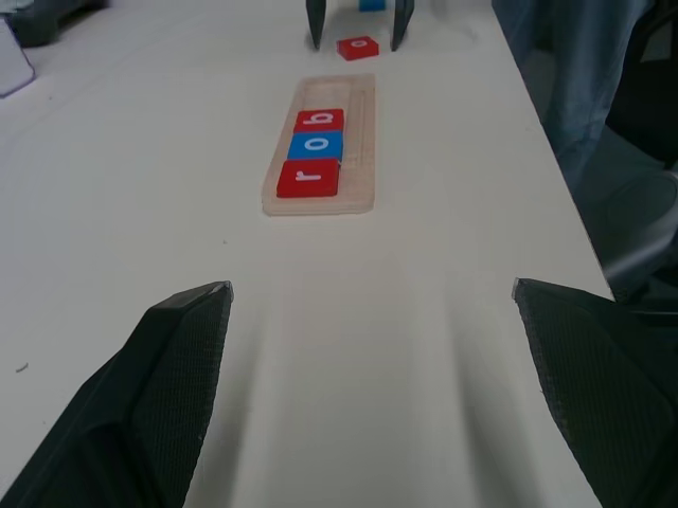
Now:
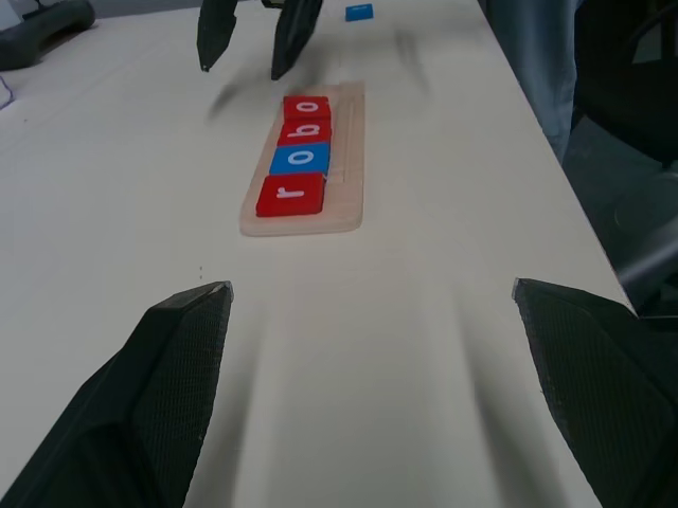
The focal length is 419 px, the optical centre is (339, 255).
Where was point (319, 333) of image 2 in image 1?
[333, 302]
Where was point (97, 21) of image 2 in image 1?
[113, 1]
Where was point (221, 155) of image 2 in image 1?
[241, 138]
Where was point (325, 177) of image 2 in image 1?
[340, 163]
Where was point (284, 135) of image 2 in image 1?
[300, 123]
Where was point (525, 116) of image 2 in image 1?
[528, 113]
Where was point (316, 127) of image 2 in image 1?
[329, 116]
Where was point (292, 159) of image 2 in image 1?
[309, 145]
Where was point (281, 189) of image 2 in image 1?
[299, 173]
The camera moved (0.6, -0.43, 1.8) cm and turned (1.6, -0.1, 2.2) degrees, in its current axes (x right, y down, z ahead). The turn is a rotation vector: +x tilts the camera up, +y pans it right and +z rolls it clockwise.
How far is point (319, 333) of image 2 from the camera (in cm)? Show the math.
Match in image 1: (333, 302)
Lens distortion: small
With the camera's turn undone = (333, 302) rotated by (-1.6, 0.1, -2.2) degrees = (336, 314)
Shift in y = 314 − 333 = -19 px
Pixels from centre = 314 − 255 = 59 px
Depth = (focal length × move down − pixels from centre × move ahead) ÷ shift = (419 × (-0.43) − 59 × 1.8) ÷ (-19) = (-180.17 − 106.2) ÷ (-19) = -286.37 ÷ (-19) = 15.1 cm
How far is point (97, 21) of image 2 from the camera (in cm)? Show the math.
Match in image 1: (113, 1)
Lens distortion: too large to triangulate
Depth by eye ≈ 59.0 cm
